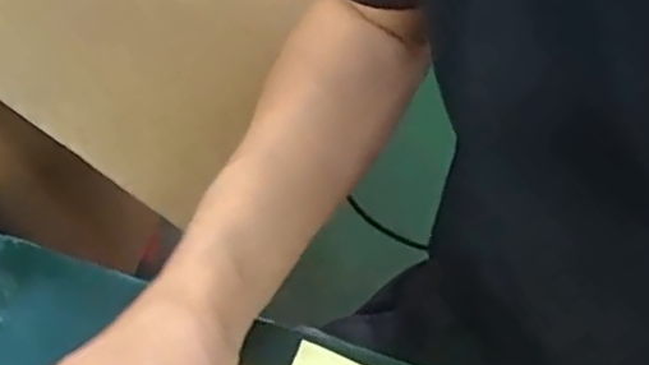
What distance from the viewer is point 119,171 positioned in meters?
0.394

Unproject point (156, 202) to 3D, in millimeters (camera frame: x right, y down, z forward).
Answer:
(-96, 11, 409)

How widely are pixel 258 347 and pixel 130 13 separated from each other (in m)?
0.205

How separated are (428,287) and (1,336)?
0.307 meters

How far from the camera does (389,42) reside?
42.1cm

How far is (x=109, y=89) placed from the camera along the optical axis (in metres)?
0.392

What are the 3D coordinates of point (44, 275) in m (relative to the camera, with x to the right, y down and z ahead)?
(-0.151, 0.049, 0.383)

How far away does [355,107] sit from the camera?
40.7 centimetres

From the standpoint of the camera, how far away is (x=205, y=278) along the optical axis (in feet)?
0.985

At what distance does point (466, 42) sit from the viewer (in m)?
0.324

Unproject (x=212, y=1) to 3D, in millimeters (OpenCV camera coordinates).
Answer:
(-77, -124, 481)

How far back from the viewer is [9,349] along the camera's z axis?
36.1cm

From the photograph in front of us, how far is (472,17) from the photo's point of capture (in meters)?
0.309

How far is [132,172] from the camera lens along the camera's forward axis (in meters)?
0.399
